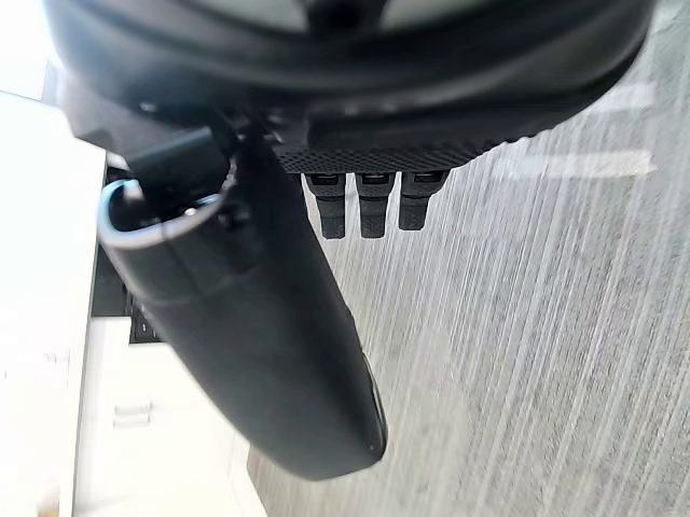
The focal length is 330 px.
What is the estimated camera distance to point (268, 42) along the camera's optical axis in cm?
4.1

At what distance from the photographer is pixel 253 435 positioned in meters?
0.062

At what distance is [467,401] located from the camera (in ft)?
2.446

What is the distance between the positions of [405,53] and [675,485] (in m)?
0.719

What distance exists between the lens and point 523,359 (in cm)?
65.5

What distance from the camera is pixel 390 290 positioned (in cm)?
97.5

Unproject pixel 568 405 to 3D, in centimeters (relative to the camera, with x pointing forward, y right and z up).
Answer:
(58.6, 39.1, -25.2)

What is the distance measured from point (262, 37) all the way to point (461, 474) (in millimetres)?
901

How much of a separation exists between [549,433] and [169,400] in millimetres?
1368

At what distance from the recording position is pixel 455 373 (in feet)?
2.544

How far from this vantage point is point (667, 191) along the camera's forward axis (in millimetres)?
499

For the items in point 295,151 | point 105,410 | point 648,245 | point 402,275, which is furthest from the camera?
point 105,410

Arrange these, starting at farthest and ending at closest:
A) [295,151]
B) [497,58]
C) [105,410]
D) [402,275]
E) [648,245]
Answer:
[105,410], [402,275], [648,245], [295,151], [497,58]

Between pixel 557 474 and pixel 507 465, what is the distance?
0.098m

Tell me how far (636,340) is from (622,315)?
1.72 inches

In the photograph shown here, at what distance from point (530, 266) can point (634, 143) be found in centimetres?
26.4

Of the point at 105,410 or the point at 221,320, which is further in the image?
the point at 105,410

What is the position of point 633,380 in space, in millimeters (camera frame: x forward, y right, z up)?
(515, 450, -183)

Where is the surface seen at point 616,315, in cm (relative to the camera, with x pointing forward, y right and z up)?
(54.1, 44.2, -8.2)

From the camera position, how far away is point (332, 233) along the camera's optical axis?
0.169 metres

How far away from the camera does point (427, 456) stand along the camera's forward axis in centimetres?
81.9

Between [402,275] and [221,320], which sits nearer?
[221,320]

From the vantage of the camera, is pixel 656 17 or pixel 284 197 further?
pixel 656 17
